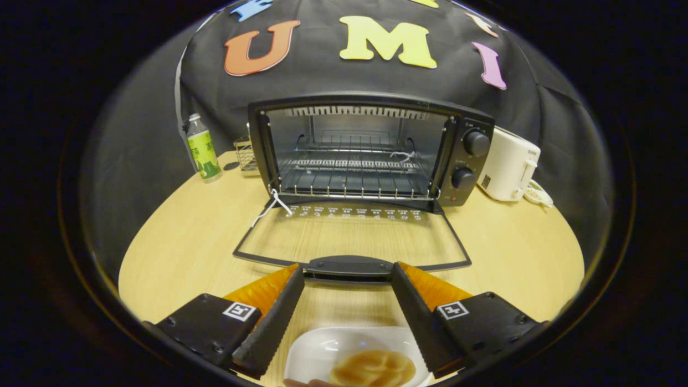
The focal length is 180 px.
* **camera range to the spot at (464,303):** 61 mm.
* **the spot at (210,135) compared to the green-labelled bottle located at (202,147), nearer:** The green-labelled bottle located at (202,147).
* **distant one of the spot at (282,113), the spot at (239,141):** The spot at (239,141).
